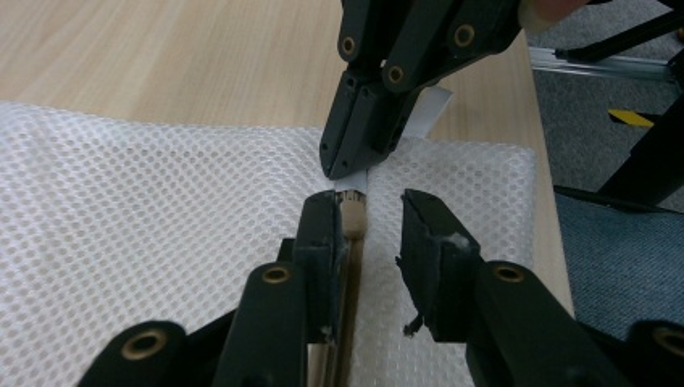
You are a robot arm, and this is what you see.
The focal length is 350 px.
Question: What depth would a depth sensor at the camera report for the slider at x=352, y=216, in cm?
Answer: ~13 cm

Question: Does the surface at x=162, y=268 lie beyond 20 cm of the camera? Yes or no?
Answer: No

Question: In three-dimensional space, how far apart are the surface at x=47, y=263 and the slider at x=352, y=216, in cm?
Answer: ~11 cm

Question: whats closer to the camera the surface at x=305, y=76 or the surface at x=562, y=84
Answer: The surface at x=305, y=76

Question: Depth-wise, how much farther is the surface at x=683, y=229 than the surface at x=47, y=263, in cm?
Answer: ~6 cm

